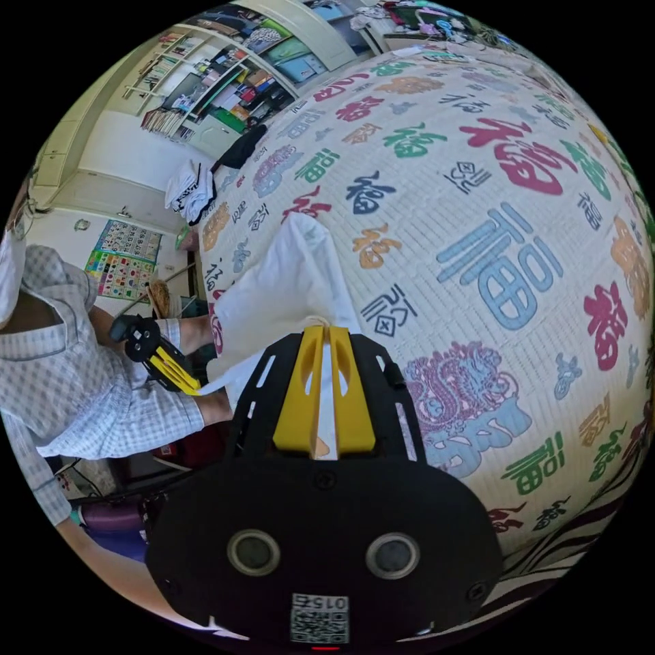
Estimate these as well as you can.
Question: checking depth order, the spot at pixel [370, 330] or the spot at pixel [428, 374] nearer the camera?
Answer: spot at pixel [428, 374]

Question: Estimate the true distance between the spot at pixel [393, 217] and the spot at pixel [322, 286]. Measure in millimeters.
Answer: 160

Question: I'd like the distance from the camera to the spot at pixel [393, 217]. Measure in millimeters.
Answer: 259

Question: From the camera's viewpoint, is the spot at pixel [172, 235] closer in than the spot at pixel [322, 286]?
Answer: no

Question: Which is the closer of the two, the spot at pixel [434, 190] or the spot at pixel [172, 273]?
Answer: spot at pixel [434, 190]

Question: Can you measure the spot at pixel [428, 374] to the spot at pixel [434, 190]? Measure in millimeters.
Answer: 280

